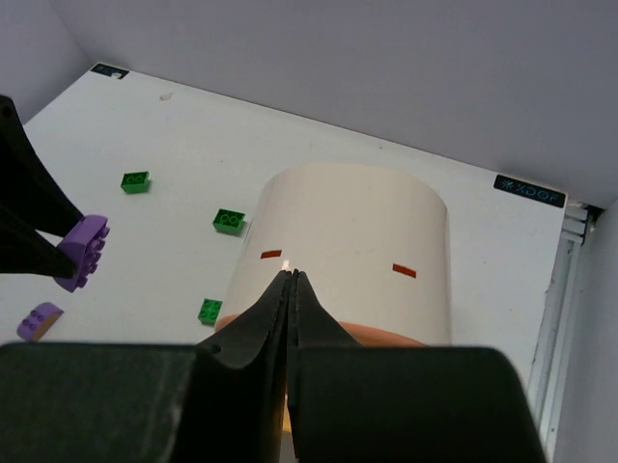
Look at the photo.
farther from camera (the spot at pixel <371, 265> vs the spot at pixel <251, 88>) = The spot at pixel <251, 88>.
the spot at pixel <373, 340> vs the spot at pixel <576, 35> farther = The spot at pixel <576, 35>.
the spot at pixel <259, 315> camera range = 97 mm.
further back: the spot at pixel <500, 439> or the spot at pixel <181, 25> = The spot at pixel <181, 25>.
